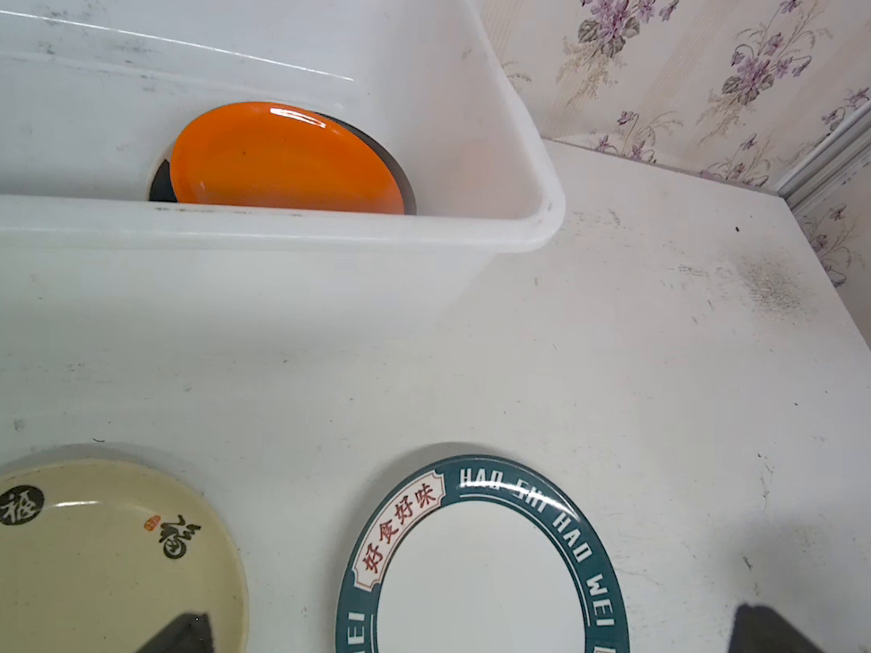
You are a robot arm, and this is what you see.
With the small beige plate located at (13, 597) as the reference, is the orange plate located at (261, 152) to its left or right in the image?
right

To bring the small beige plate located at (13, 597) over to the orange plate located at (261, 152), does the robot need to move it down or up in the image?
up

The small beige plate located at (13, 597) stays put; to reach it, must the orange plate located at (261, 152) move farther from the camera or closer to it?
closer

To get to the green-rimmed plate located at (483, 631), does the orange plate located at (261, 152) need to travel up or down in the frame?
down

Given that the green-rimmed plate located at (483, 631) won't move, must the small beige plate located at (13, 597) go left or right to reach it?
right

